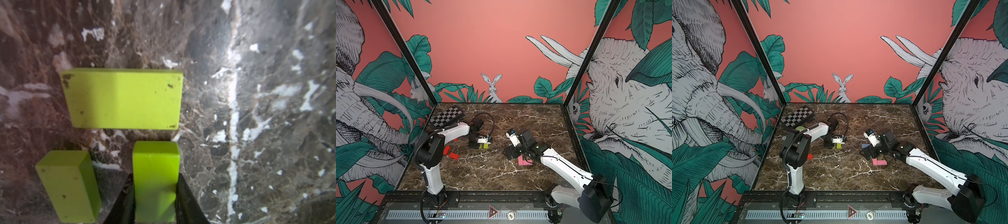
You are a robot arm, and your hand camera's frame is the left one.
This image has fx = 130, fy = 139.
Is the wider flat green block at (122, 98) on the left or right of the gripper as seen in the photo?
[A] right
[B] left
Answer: B
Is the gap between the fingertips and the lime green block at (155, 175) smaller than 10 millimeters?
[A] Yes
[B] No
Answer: B
